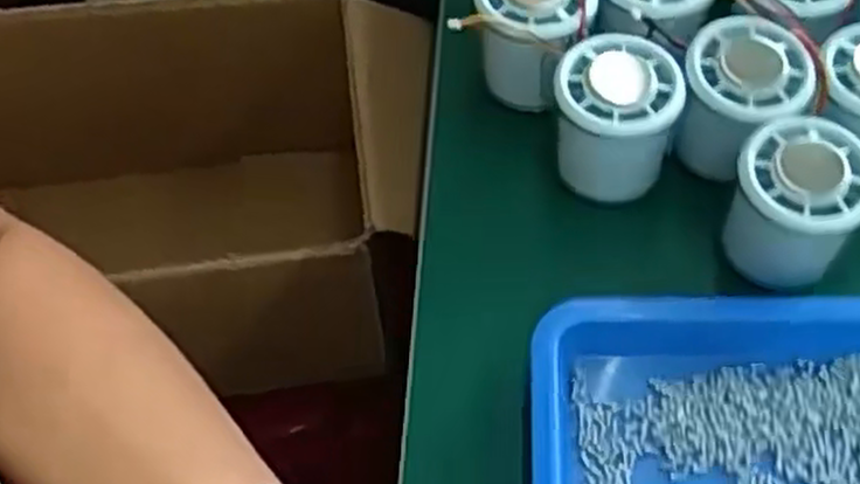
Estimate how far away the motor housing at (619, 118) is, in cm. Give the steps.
Edges: (619, 34), (619, 203)
Actual size ~ 7.8 cm
Size in pixels = 203 - 34 = 169 px
Focal length ~ 920 px
Depth = focal length * actual size / size in pixels = 920 * 7.8 / 169 = 42.5 cm
